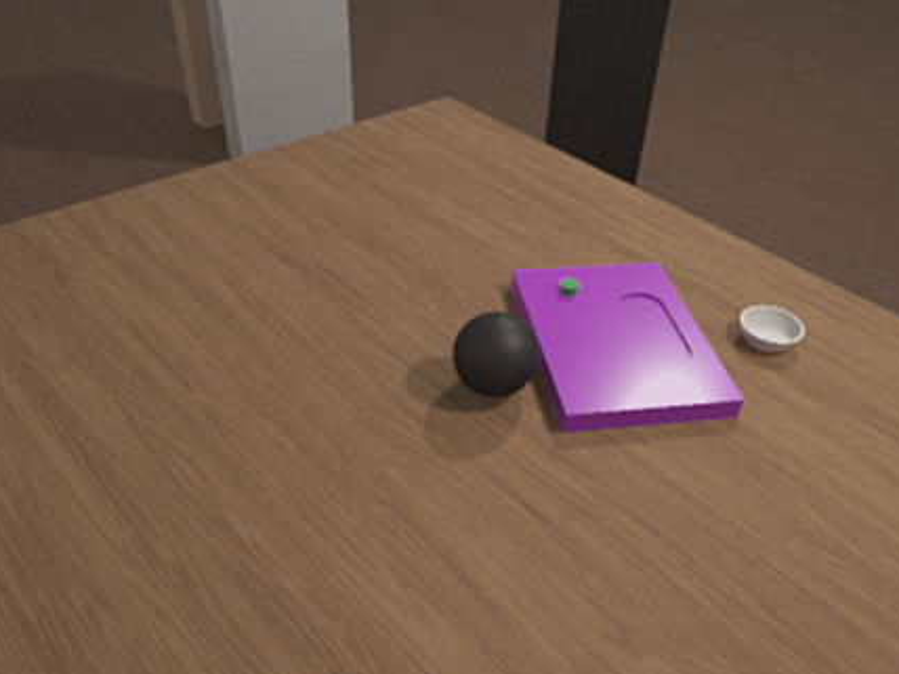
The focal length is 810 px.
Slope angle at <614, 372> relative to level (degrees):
0
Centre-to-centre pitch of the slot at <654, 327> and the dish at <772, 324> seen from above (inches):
4
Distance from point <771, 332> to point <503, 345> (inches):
11
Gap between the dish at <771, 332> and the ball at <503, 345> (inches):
8
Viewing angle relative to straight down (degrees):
52
